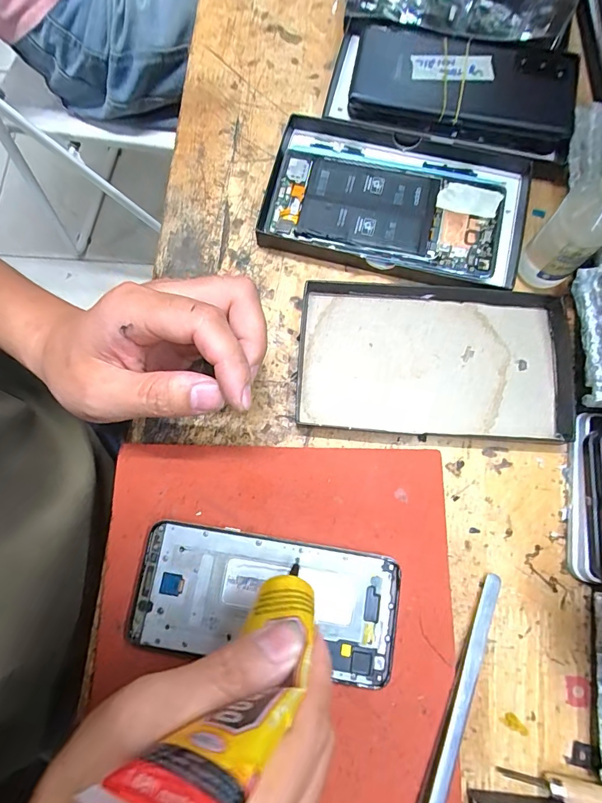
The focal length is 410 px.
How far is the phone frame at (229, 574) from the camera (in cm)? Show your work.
Opposite edges: (139, 578), (396, 624)
Real size ~ 15.2 cm
Size in pixels = sqrt((396 - 139)**2 + (624 - 578)**2) = 261 px
Distance = focal length * real size / size in pixels = 410 * 15.2 / 261 = 23.9 cm
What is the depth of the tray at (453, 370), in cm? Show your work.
Opposite edges: (297, 358), (574, 370)
Real size ~ 18.0 cm
Size in pixels = sqrt((574 - 297)**2 + (370 - 358)**2) = 277 px
Distance = focal length * real size / size in pixels = 410 * 18.0 / 277 = 26.6 cm
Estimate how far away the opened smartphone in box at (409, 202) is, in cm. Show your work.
Opposite edges: (268, 179), (523, 232)
Real size ~ 18.4 cm
Size in pixels = sqrt((523 - 268)**2 + (232 - 179)**2) = 260 px
Distance = focal length * real size / size in pixels = 410 * 18.4 / 260 = 29.0 cm
